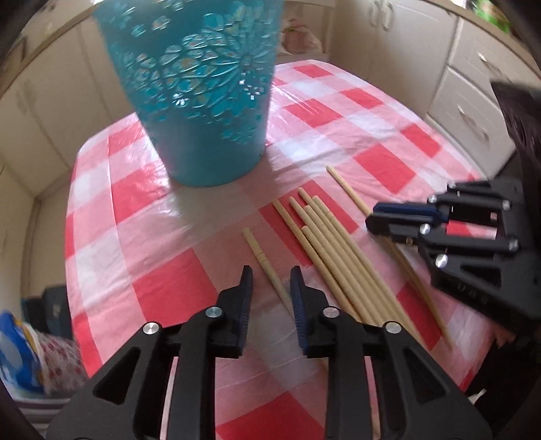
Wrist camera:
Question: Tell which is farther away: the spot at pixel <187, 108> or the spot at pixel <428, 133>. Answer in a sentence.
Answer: The spot at pixel <428, 133> is more distant.

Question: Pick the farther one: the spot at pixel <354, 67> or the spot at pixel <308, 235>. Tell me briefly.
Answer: The spot at pixel <354, 67>.

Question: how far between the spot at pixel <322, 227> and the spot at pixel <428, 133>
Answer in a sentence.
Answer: It comes to 259 mm.

